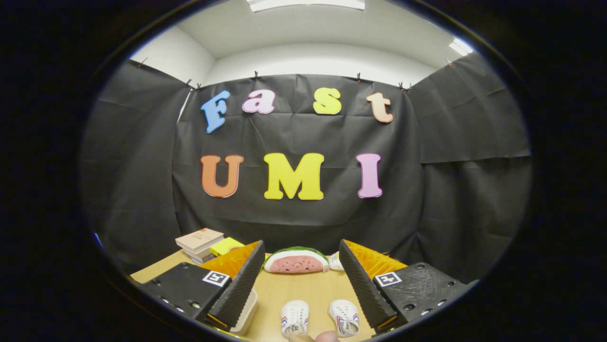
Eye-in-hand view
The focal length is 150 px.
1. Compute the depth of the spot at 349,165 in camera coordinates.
89.1 cm
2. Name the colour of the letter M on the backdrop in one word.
Yellow
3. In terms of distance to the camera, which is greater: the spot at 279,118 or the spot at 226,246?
the spot at 279,118
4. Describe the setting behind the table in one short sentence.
Black fabric hangs around the table in a room with a white ceiling.
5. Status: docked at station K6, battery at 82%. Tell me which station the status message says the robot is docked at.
The robot is docked at station K6.
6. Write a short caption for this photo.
A two-jawed gripper reaches toward a pair of small shoes on a table beneath colourful letters.
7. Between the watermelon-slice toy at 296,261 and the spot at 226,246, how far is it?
35.8 cm
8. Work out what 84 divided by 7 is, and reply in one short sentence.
84 divided by 7 is 12.
